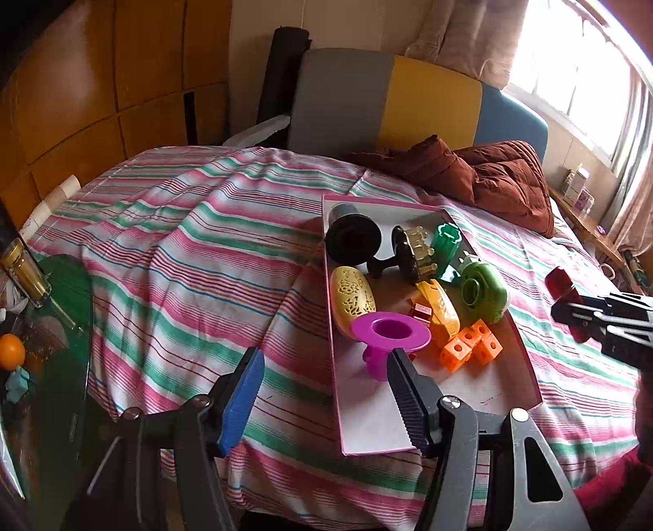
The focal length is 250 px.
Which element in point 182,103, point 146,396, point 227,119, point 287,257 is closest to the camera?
point 146,396

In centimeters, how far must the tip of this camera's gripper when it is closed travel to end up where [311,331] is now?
8.7

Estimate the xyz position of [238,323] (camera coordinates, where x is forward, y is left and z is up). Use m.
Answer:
(0.217, 0.078, -0.034)

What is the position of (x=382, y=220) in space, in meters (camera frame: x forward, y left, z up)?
(0.341, -0.082, 0.092)

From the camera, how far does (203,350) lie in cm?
19.3

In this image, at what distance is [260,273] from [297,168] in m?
0.282

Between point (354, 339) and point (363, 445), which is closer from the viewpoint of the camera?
point (363, 445)

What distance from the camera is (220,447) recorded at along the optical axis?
57 mm

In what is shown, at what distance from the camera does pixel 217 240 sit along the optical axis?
0.295 m

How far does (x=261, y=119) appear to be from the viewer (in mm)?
982

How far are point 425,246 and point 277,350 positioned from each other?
0.170 meters

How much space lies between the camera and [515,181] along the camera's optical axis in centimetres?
45.7

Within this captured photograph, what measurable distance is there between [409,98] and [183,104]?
97.9 cm

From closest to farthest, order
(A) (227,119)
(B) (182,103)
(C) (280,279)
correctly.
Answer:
1. (C) (280,279)
2. (B) (182,103)
3. (A) (227,119)

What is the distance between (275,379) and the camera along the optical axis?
0.183m

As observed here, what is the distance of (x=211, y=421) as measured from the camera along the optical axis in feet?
0.214

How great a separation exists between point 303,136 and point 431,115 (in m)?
0.543

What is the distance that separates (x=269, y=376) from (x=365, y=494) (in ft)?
0.386

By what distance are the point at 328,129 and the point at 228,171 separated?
65.8 centimetres

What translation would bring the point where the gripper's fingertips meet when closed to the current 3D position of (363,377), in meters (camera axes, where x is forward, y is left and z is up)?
(0.060, -0.031, -0.039)

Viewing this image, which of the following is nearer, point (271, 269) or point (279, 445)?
point (279, 445)

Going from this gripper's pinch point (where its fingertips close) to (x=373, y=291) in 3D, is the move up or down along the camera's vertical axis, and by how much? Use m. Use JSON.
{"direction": "up", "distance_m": 0.029}

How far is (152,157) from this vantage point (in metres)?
0.514

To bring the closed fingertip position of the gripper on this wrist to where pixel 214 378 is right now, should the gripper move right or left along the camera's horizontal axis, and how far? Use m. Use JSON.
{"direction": "left", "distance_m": 0.087}

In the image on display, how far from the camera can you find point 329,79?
75.8 centimetres

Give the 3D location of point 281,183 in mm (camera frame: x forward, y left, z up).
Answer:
(403, 74, 175)
